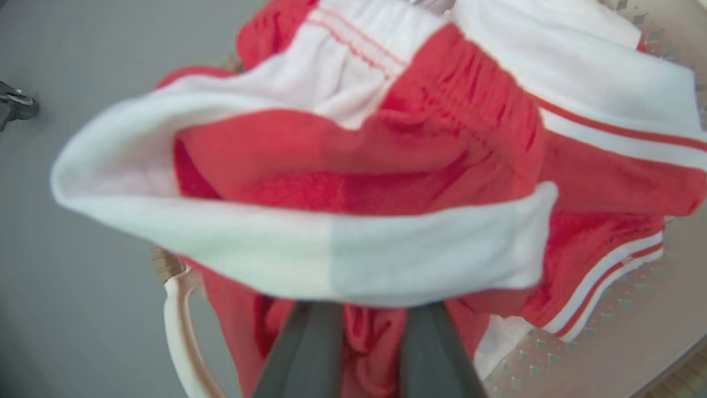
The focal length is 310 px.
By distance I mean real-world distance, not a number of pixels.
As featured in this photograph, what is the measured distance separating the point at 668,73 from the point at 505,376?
0.18 m

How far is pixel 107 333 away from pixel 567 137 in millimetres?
463

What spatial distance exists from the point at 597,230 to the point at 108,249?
0.44m

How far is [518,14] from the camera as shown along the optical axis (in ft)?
0.50

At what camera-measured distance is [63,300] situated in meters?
0.35

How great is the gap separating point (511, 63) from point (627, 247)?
10.9 cm

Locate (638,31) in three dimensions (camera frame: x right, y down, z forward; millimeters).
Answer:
(165, -97, 166)

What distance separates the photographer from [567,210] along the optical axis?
0.15 metres

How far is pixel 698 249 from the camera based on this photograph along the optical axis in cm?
15.0

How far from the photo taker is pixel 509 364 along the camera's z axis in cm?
18.7

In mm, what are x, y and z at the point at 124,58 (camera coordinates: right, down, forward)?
(-252, -154, 334)

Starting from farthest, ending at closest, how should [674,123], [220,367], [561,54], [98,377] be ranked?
[98,377] > [220,367] > [561,54] > [674,123]

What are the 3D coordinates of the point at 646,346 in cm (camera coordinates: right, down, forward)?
(13.9, 7.0, 13.9)

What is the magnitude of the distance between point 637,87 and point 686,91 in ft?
0.06

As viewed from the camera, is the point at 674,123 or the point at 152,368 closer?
the point at 674,123

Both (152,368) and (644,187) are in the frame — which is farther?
(152,368)

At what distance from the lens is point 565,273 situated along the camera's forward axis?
15.7 centimetres

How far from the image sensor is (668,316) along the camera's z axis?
0.14 metres

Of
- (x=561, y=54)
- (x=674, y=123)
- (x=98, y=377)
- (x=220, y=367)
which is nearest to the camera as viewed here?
(x=674, y=123)

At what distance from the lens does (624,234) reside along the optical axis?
0.481ft

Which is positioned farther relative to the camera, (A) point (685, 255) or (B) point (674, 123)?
(A) point (685, 255)

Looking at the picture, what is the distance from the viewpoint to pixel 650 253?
0.488ft

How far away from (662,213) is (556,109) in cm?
6.4
